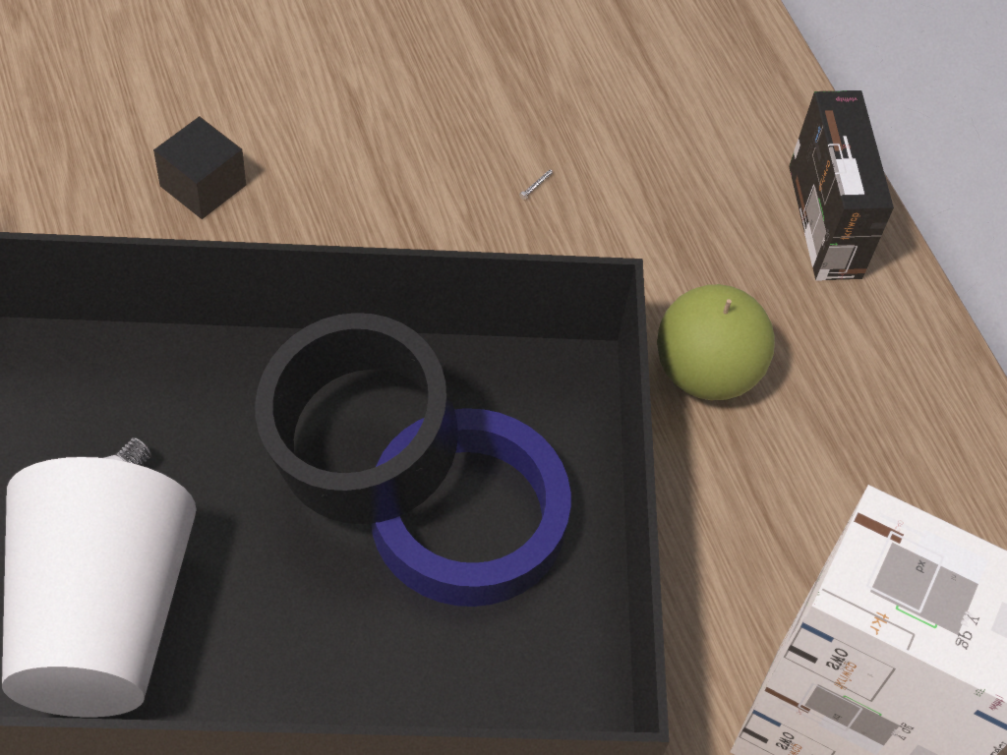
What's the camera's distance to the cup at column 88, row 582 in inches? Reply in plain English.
28.1 inches.
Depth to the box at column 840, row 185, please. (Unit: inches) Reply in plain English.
Looks like 34.7 inches.
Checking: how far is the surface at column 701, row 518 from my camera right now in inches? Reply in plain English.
Estimated at 33.2 inches.
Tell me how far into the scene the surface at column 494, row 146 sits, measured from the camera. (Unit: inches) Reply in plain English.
Roughly 38.1 inches from the viewpoint.
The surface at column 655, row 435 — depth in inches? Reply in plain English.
I'd say 34.2 inches.
